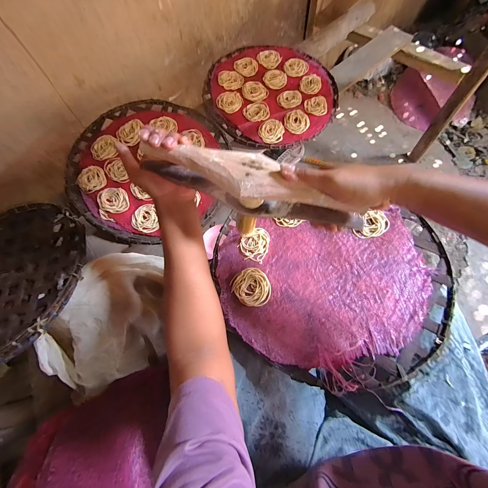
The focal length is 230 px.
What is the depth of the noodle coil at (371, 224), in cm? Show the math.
Opposite edges: (352, 229), (388, 229)
True size ≈ 6.9 cm
Apparent size = 388 - 352 = 36 px
Depth = focal length * true size / apparent size = 230 * 6.9 / 36 = 44.1 cm
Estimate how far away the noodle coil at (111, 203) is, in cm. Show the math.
Opposite edges: (113, 187), (113, 222)
True size ≈ 8.2 cm
Apparent size = 222 - 187 = 35 px
Depth = focal length * true size / apparent size = 230 * 8.2 / 35 = 53.9 cm
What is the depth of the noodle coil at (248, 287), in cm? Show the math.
Opposite edges: (230, 287), (271, 287)
True size ≈ 7.2 cm
Apparent size = 271 - 230 = 41 px
Depth = focal length * true size / apparent size = 230 * 7.2 / 41 = 40.4 cm
